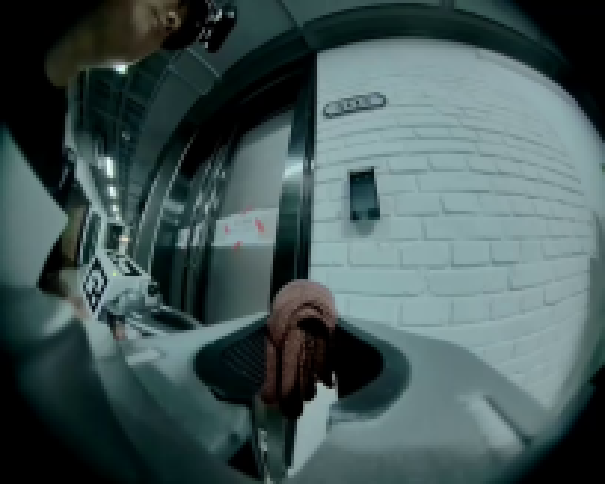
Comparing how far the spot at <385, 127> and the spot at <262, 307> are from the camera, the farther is the spot at <262, 307>.
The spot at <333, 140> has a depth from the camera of 45.2 cm.
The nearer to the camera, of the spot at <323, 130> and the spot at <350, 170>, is the spot at <350, 170>.
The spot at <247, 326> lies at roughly 7.1 cm from the camera.
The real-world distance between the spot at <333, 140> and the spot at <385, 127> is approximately 19.0 cm.
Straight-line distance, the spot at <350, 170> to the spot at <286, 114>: 107.2 cm.
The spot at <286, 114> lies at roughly 95.2 cm from the camera.
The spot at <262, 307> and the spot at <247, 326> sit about 64.1 cm from each other.
